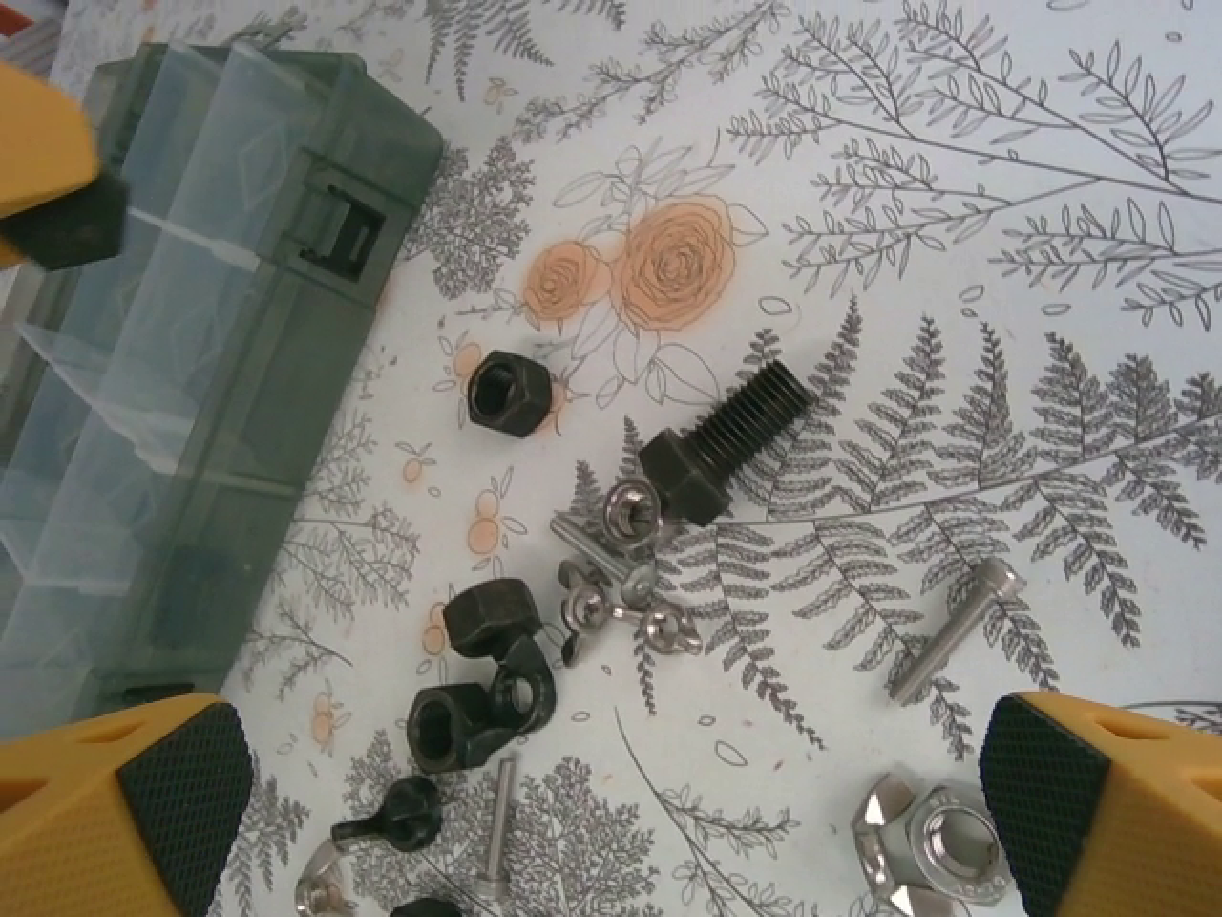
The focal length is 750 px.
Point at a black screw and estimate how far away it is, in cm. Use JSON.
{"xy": [694, 467], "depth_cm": 17.0}
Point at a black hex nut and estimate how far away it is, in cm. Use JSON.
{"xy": [510, 386], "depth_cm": 23.3}
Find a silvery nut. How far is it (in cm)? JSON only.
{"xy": [930, 854], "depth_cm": 14.0}
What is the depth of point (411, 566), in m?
0.249
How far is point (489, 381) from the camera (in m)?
0.229
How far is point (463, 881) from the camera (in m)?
0.211
